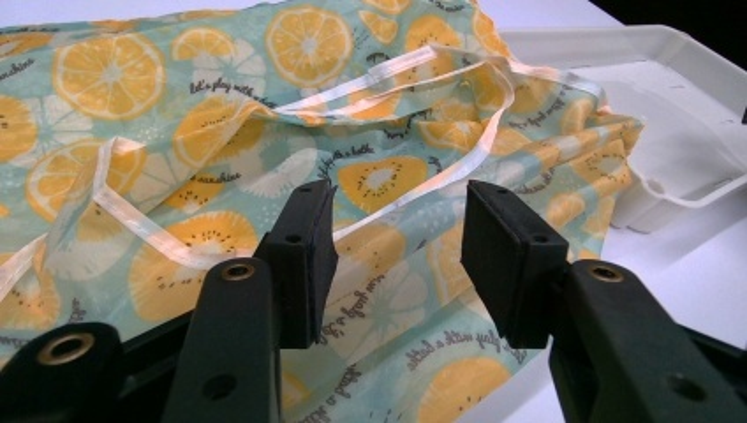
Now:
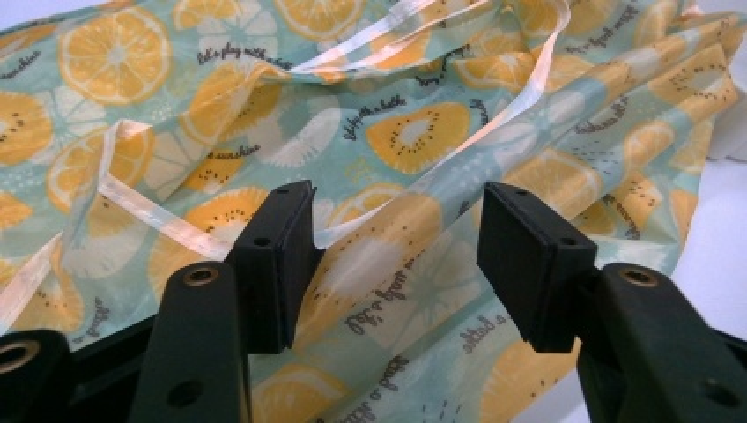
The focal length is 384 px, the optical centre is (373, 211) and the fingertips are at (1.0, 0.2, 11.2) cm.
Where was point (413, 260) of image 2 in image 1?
[375, 283]
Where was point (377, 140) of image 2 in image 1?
[347, 181]
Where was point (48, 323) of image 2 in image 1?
[20, 321]
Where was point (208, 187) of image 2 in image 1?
[187, 207]
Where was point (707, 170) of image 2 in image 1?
[610, 237]
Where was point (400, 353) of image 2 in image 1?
[355, 364]
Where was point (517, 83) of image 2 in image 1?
[467, 147]
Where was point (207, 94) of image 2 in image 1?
[194, 121]
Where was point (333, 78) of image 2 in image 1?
[314, 122]
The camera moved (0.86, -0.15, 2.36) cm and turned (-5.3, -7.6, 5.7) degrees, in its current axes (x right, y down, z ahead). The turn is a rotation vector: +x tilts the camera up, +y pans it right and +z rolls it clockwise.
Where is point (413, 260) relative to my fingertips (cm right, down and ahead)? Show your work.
Match in image 1: (375, 283)
Lens distortion: small
Corrected for the turn = (375, 283) rotated by (5.3, 7.6, -5.7) degrees = (431, 244)
Shift in x = 431 - 413 = 18 px
Pixels from centre = 431 - 373 = 58 px
Depth = (focal length * move right - pixels from centre * move ahead) / shift = (384 * 0.86 - 58 * 2.36) / 18 = (330.24 - 136.88) / 18 = 193.36 / 18 = 10.7 cm
Right of the camera = (x - centre x) * depth / focal length = (413 - 373) * 10.7 / 384 = 1.1 cm
Down from the camera = (y - centre y) * depth / focal length = (260 - 211) * 10.7 / 384 = 1.4 cm
From the fingertips = (right, down, depth) - fingertips = (1.1, 1.4, 10.7) - (1.0, 0.2, 11.2) = (0.1, 1.2, -0.5) cm
Between the fingers? yes
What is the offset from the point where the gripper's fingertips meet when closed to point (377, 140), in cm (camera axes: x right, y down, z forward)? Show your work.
Match in image 1: (347, 181)
Lens distortion: small
Corrected for the turn = (347, 181) rotated by (5.3, 7.6, -5.7) degrees = (393, 145)
Shift in x = 393 - 377 = 16 px
Pixels from centre = 393 - 373 = 20 px
Depth = (focal length * move right - pixels from centre * move ahead) / shift = (384 * 0.86 - 20 * 2.36) / 16 = (330.24 - 47.2) / 16 = 283.04 / 16 = 17.7 cm
Right of the camera = (x - centre x) * depth / focal length = (377 - 373) * 17.7 / 384 = 0.2 cm
Down from the camera = (y - centre y) * depth / focal length = (140 - 211) * 17.7 / 384 = -3.3 cm
From the fingertips = (right, down, depth) - fingertips = (0.2, -3.3, 17.7) - (1.0, 0.2, 11.2) = (-0.8, -3.5, 6.5) cm
Between the fingers? no
